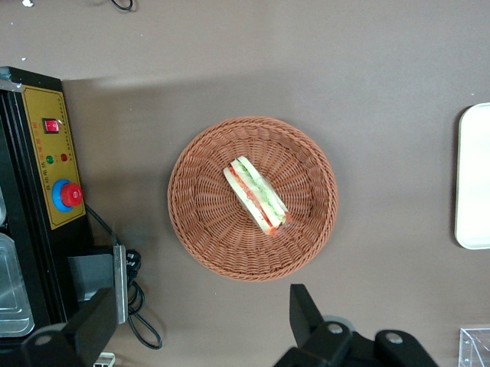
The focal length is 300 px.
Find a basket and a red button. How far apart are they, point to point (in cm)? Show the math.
Basket: pixel (201, 222), depth ≈ 57.0 cm
Red button: pixel (68, 194), depth ≈ 51.7 cm
Offset in the image plane ≈ 23.2 cm
Depth offset = 57.0 − 51.7 = 5.3 cm
Total distance = √(offset in the image plane² + depth offset²) = √(23.2² + 5.3²) = 23.8 cm
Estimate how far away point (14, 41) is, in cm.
54.1
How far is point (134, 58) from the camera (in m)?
0.533
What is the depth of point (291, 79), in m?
0.522
